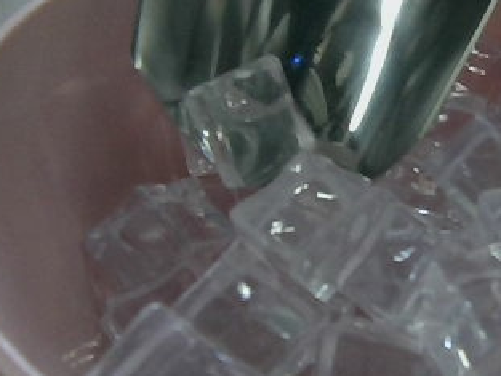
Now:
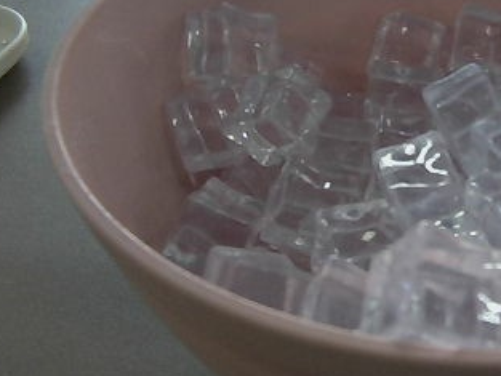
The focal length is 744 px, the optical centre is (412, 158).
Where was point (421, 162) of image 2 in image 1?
moved
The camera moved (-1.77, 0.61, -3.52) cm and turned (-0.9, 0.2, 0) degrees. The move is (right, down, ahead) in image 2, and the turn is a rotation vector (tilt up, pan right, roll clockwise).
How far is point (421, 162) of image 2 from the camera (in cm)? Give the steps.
In image 1: it moved, so can't triangulate
Estimated depth ≈ 20.6 cm
